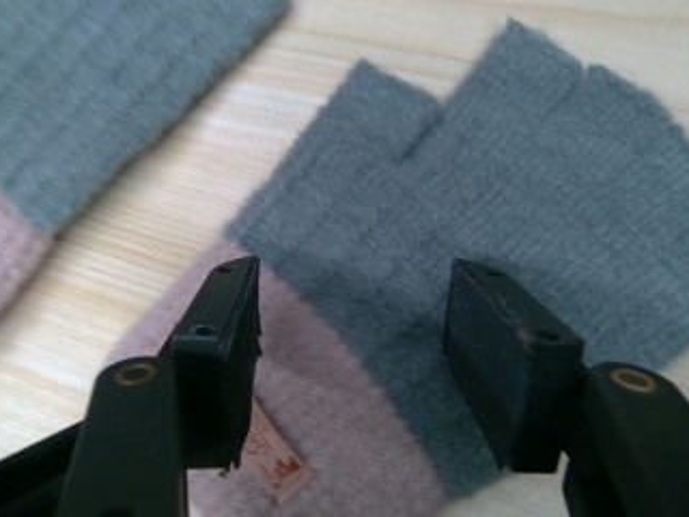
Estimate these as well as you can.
does pixel (x=296, y=160) exceed 6cm in distance from the camera
(yes/no)
=> yes
does pixel (x=448, y=212) exceed 20cm in distance from the camera
(yes/no)
=> no
does pixel (x=20, y=67) exceed 20cm in distance from the camera
(yes/no)
=> no
